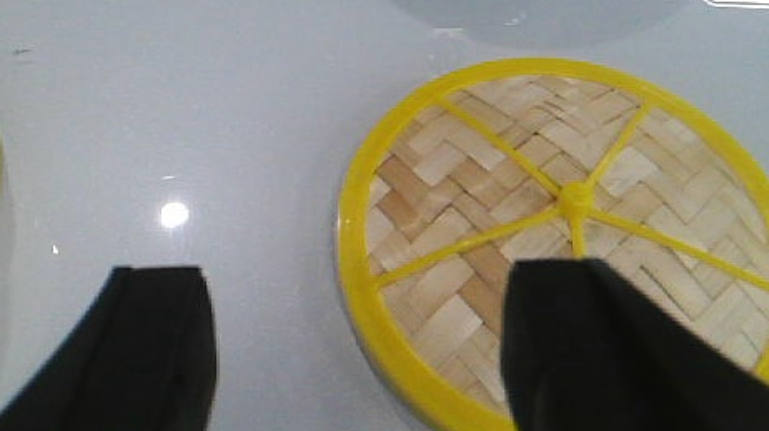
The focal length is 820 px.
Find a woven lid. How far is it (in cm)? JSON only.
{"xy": [511, 162], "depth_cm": 40.6}
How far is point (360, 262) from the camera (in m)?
0.390
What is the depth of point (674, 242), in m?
0.378
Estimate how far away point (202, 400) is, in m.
0.101
